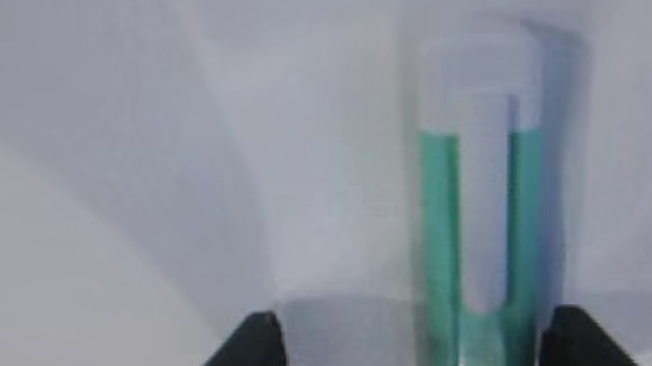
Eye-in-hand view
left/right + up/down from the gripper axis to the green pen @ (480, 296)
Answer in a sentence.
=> You point straight at the green pen @ (480, 296) after moving 0.010 m right and 0.012 m up.
